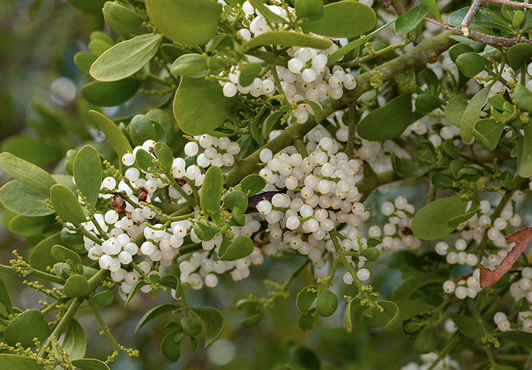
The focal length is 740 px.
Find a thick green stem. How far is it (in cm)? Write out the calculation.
Location: (349, 96)
Opposite edges: (225, 185), (451, 33)
Apparent span = √((451 - 225)² + (185 - 33)²) = 272 px
Physical span ≈ 11.5 cm
Depth = focal length × physical span / apparent span = 740 × 11.5 / 272 = 31.3 cm
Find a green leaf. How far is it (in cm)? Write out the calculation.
Location: (288, 40)
Opposite edges: (251, 39), (331, 42)
Apparent span = √((331 - 251)² + (42 - 39)²) = 80 px
Physical span ≈ 2.7 cm
Depth = focal length × physical span / apparent span = 740 × 2.7 / 80 = 25.0 cm
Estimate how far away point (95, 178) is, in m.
0.296
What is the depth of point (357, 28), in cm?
26.5
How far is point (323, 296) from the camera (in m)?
0.294
